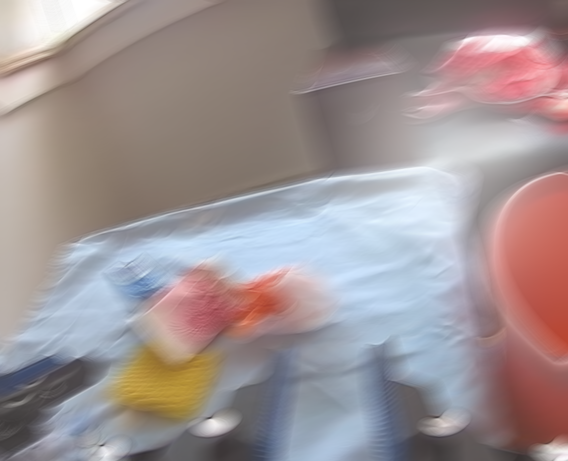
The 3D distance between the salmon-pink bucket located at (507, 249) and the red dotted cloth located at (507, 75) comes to 748 millimetres.
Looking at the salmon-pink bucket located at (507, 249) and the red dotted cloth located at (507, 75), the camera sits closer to the salmon-pink bucket.
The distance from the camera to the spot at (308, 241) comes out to 346 millimetres.
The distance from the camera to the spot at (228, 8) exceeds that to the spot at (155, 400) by 858 millimetres.
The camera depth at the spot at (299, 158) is 1427 millimetres.
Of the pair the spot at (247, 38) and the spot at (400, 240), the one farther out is the spot at (247, 38).
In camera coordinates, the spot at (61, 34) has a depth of 1164 millimetres.
